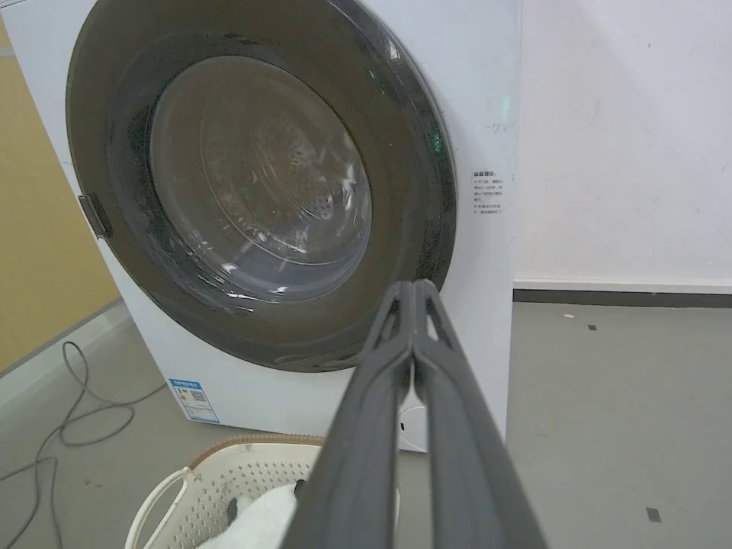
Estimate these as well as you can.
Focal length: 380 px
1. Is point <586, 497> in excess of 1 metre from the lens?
No
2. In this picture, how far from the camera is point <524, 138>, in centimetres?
78.9
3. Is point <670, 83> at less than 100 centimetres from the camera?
Yes
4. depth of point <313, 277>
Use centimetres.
54.7
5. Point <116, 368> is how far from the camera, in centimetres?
102.7
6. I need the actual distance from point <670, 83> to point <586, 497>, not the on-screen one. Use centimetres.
77.8
